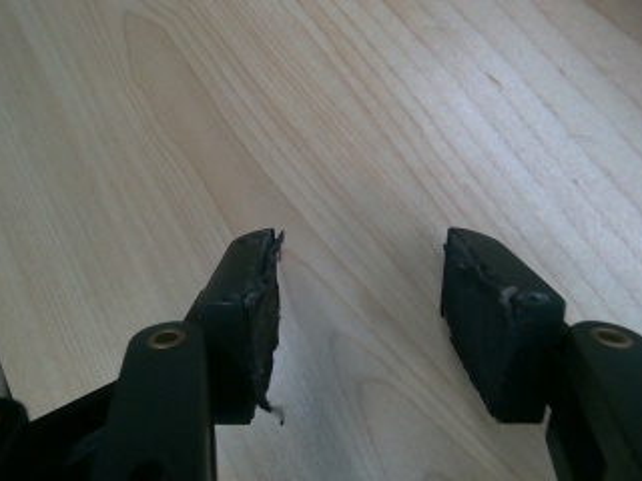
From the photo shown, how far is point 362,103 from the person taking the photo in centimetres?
13.7

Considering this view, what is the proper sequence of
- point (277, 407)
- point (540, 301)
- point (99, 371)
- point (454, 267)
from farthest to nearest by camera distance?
point (99, 371), point (277, 407), point (454, 267), point (540, 301)

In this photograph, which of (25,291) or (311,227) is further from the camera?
(25,291)

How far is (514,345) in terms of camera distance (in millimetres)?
70

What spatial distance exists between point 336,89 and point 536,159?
6.5cm

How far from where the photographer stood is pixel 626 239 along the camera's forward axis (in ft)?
0.35

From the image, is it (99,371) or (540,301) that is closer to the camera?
(540,301)

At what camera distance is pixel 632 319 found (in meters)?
0.10

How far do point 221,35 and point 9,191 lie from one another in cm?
12.0

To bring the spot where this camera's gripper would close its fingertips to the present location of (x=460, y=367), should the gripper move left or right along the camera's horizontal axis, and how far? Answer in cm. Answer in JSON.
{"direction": "right", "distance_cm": 2.7}

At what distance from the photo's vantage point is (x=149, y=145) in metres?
0.17

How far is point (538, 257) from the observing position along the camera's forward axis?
0.367 ft

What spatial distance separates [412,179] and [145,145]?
10.4 centimetres

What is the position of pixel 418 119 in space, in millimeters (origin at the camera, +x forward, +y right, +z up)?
(129, 29, 36)

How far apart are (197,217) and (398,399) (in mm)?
90

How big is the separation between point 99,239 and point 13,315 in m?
0.05

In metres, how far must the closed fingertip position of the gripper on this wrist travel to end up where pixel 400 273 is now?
0.02

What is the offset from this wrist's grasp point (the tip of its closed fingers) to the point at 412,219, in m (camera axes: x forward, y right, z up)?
(0.013, 0.016, 0.013)

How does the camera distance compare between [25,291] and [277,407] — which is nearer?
[277,407]

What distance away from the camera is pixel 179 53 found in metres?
0.17

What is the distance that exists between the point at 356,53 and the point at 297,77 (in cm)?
2.1

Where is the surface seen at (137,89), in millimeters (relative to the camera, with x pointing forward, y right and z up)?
(174, -73, 60)

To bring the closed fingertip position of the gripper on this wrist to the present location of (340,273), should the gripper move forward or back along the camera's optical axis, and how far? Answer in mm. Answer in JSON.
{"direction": "forward", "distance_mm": 19}

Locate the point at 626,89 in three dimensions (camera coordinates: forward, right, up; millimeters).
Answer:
(110, 79, 39)

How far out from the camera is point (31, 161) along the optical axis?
0.627 ft

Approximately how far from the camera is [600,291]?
4.16 inches

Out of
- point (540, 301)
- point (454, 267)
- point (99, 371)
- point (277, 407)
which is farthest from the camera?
point (99, 371)
